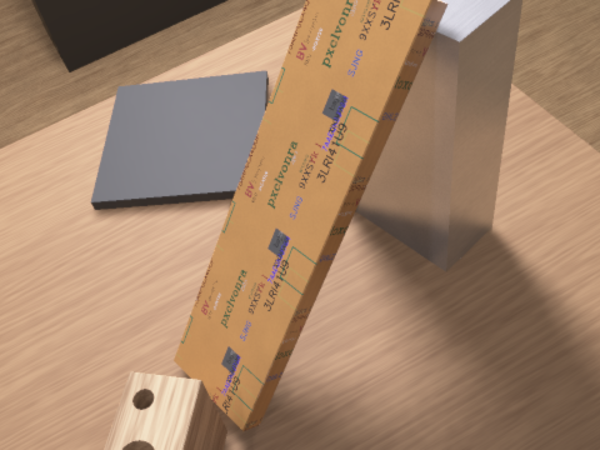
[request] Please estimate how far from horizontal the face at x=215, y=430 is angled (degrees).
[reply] approximately 90 deg
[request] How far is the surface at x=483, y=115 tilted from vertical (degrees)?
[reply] approximately 0 deg
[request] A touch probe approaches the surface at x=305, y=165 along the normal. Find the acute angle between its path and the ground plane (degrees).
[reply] approximately 40 deg
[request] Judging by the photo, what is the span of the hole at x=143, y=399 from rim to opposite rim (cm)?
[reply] approximately 1.0 centimeters
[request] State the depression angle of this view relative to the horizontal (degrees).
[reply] approximately 51 deg
